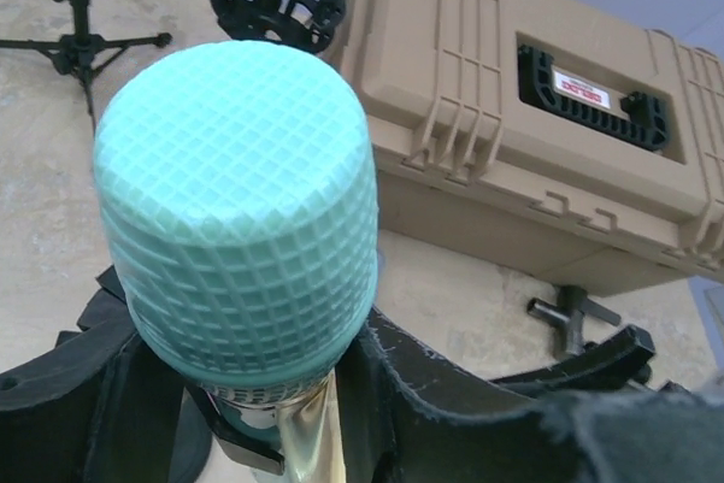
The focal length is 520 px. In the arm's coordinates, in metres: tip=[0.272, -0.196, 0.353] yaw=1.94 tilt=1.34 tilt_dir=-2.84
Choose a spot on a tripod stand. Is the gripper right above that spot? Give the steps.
Tripod stand: at (70, 53)
Going straight down, the gripper lands at: (160, 412)
Offset right in the picture ~ -0.125 m
Offset up in the picture ~ 0.301 m
Picture right, in the arm's axes = (cos(yaw), sin(yaw)) = (cos(1.94), sin(1.94)) = (-0.361, 0.933)
Picture up, in the arm's axes = (-sin(yaw), cos(yaw)) = (-0.933, -0.361)
Move = offset right * picture right + offset up * picture up = -0.125 * (-0.361, 0.933) + 0.301 * (-0.933, -0.361) = (-0.236, -0.225) m
Target = tip + move = (0.272, -0.196) + (-0.236, -0.225) = (0.036, -0.421) m
Distance to move = sqrt((-0.236)**2 + (-0.225)**2) = 0.326 m
Lined up (within 0.02 m)? 0.326 >= 0.02, so no
